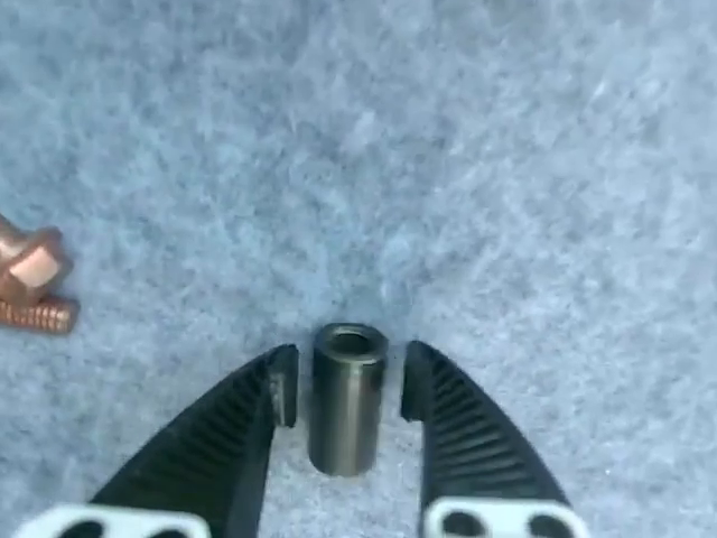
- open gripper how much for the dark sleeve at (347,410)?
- 0.015 m.
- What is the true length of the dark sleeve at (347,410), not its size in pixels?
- 0.034 m.
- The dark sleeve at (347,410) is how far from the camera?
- 0.108 m.
